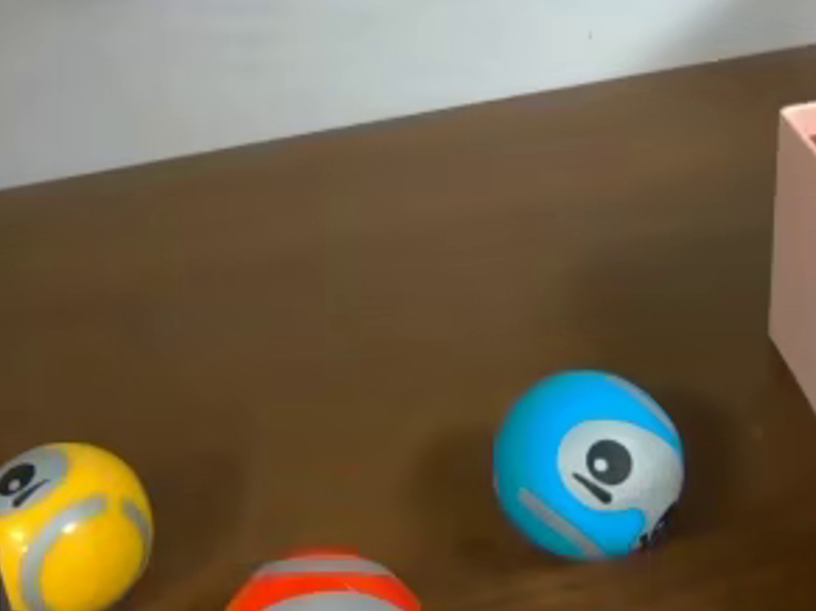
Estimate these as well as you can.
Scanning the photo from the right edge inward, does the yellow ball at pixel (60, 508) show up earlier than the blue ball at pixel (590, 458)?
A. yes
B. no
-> B
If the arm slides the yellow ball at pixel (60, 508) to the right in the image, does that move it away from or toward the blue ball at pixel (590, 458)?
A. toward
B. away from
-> A
